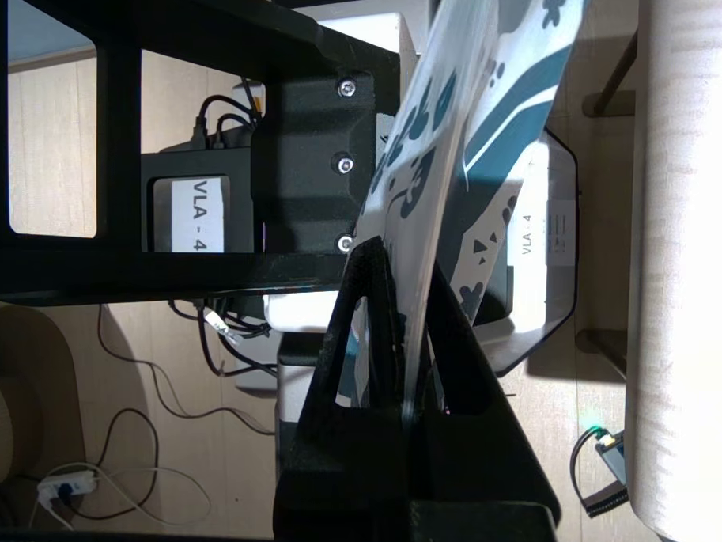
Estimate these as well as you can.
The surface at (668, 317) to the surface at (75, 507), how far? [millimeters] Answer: I get 1628 mm.
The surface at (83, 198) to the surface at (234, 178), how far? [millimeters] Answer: I get 1129 mm.
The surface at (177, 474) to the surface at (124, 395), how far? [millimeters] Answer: I get 258 mm.
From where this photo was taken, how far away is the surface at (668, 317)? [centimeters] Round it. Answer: About 30 cm from the camera.
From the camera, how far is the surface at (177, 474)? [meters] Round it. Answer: The camera is 1.30 m from the surface at (177, 474).
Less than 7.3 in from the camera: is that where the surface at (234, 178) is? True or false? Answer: false
